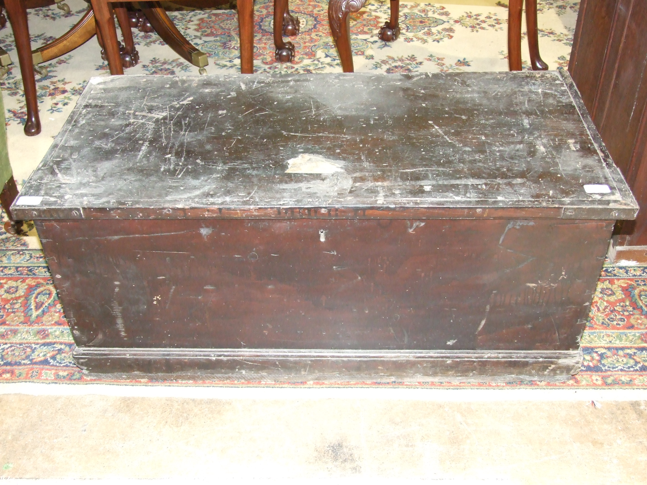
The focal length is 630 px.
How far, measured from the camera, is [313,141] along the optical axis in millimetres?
1444

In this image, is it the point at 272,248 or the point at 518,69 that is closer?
the point at 272,248

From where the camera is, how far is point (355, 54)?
2.82m

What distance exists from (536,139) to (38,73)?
2256 millimetres

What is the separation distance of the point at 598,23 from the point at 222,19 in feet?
6.25

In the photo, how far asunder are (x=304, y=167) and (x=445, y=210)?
1.05ft

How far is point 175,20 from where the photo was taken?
125 inches

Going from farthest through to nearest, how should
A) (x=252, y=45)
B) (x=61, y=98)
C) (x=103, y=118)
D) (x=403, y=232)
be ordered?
(x=61, y=98) > (x=252, y=45) > (x=103, y=118) > (x=403, y=232)

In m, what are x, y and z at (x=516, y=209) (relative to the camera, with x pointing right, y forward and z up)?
(0.38, 1.24, 0.07)

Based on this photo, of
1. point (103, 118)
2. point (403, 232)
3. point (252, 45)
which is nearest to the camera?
point (403, 232)

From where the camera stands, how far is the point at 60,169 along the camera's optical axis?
54.2 inches

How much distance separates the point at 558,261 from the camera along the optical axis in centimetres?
133

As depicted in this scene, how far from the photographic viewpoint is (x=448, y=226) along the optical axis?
129cm

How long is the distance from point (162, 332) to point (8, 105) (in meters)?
1.64

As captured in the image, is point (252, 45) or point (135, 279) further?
point (252, 45)

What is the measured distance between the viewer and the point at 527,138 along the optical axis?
1.43 meters

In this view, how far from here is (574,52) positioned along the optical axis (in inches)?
79.6

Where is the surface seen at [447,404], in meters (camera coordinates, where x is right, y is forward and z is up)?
(0.29, 1.49, -0.38)

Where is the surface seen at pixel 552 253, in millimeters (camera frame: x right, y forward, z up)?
(482, 1323, -23)

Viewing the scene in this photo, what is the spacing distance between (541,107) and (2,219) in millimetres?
1659

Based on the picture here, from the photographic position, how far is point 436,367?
1511mm

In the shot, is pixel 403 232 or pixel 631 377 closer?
pixel 403 232

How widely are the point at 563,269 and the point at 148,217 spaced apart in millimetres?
878
